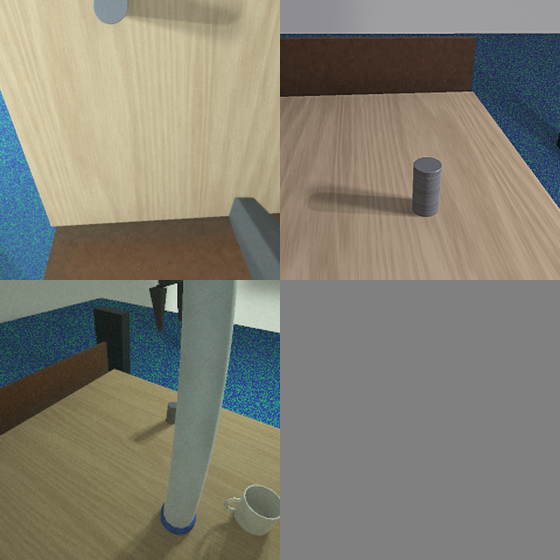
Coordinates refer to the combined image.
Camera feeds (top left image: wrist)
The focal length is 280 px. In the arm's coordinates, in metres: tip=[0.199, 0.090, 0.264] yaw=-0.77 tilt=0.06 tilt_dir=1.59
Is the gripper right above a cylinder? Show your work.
Cylinder: pixel (110, 10)
Going straight down, the gripper lands at: (121, 29)
Error right in the image ≈ -0.012 m
Error up in the image ≈ 0.037 m
Image right, in the arm's axes = (cos(yaw), sin(yaw)) = (cos(-0.77), sin(-0.77)) = (0.718, -0.696)
Image up, in the arm's axes = (-sin(yaw), cos(yaw)) = (0.696, 0.718)
Move = error right × image right + error up × image up = -0.012 × (0.718, -0.696) + 0.037 × (0.696, 0.718) = (0.017, 0.035) m
Goal = tip + move = (0.199, 0.090) + (0.017, 0.035) = (0.216, 0.125) m
Distance to move = √(0.017² + 0.035²) = 0.039 m
Lined up (within 0.02 m)? 0.039 ≥ 0.02, so no
